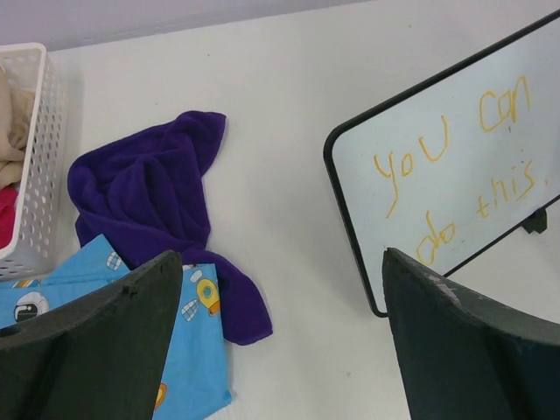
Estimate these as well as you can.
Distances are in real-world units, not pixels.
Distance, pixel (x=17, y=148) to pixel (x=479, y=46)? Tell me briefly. Between pixel (x=17, y=148) and pixel (x=479, y=46), the distance is 66.4 centimetres.
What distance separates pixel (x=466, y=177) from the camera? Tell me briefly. From the lens, pixel (x=466, y=177) is about 35.1 centimetres away.
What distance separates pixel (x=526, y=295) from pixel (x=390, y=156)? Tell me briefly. The distance separating pixel (x=526, y=295) and pixel (x=390, y=156) is roughly 25.2 centimetres.
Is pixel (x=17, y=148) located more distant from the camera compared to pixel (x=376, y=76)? no
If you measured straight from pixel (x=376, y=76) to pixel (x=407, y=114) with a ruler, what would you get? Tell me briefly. The distance of pixel (x=376, y=76) from pixel (x=407, y=114) is about 30.1 centimetres.
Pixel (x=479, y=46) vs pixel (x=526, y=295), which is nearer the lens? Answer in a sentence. Weighing pixel (x=479, y=46) against pixel (x=526, y=295) for camera distance, the nearer is pixel (x=526, y=295).
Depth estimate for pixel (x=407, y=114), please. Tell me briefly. Pixel (x=407, y=114) sits 29.6 centimetres from the camera.
